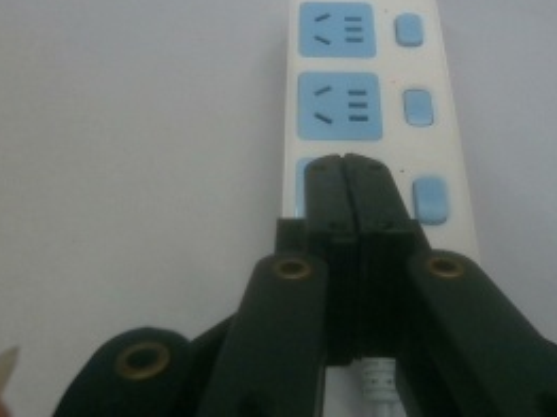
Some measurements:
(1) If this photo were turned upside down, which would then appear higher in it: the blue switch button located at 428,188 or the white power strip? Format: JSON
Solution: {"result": "the blue switch button"}
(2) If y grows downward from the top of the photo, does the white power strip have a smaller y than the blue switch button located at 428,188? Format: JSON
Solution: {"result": "yes"}
